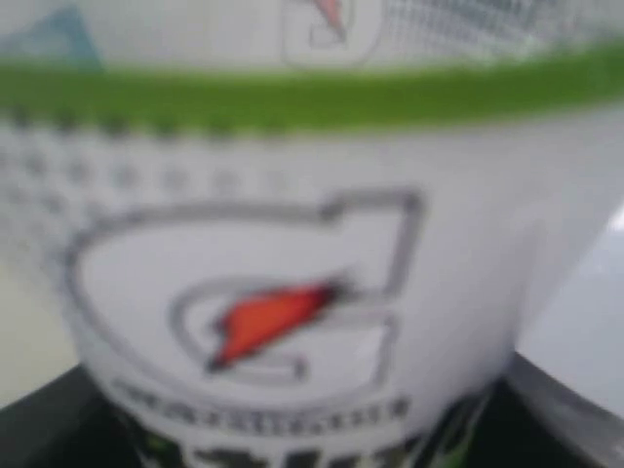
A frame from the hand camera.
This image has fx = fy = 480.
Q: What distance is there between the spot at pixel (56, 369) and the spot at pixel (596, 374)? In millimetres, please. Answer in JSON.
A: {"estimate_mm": 196}
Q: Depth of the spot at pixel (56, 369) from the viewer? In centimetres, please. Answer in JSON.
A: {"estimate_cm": 19.6}
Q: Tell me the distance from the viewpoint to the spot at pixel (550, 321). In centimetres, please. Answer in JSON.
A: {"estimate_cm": 16.3}
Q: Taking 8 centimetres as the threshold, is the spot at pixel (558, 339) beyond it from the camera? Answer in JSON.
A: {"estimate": true}
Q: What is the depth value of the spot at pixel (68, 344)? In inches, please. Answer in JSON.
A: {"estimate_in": 8.0}
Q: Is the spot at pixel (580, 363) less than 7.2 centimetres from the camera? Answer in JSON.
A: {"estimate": false}
